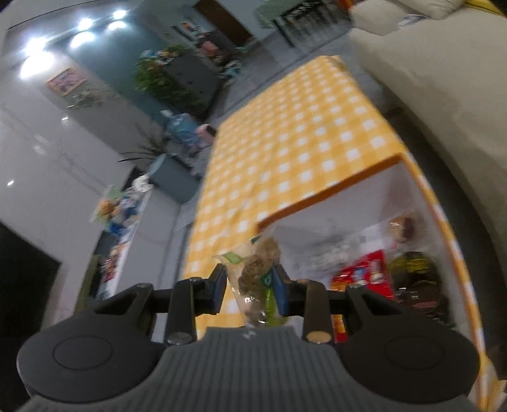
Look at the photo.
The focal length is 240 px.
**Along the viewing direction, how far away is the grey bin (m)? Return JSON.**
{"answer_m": 1.75}

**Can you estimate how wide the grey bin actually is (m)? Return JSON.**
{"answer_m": 0.26}

